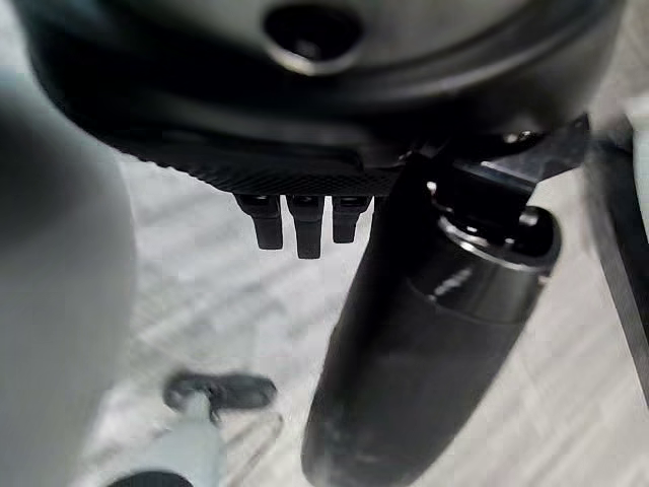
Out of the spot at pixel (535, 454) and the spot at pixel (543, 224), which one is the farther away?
The spot at pixel (535, 454), it's more distant.
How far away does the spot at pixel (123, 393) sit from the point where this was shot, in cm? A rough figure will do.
Approximately 52 centimeters.
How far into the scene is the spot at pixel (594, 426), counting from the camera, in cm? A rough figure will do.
The spot at pixel (594, 426) sits about 91 centimeters away.
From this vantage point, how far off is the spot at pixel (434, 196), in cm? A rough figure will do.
I'd say 6 centimeters.
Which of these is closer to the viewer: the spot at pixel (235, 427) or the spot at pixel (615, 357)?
The spot at pixel (235, 427) is closest.
